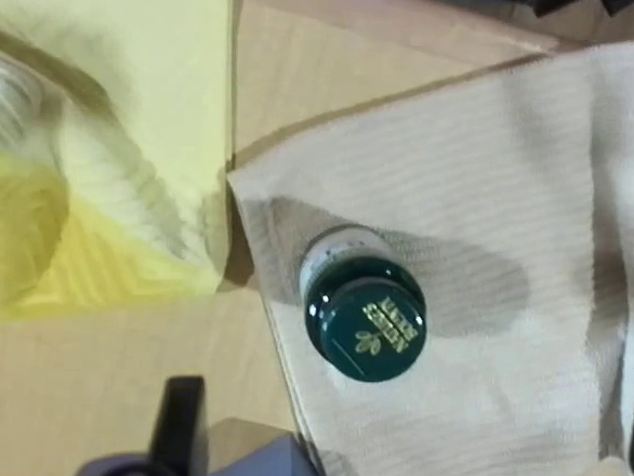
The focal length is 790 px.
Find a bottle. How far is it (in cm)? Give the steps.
Location: (360, 291)
Endpoints: (312, 342), (406, 271)
Span in pixels = √((406 - 312)² + (342 - 271)²) = 118 px
Actual span ≈ 4.8 cm
Distance = focal length × actual span / span in pixels = 790 × 4.8 / 118 = 32.1 cm
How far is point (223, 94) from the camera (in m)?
0.373
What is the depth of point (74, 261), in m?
0.379
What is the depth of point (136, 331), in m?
0.414
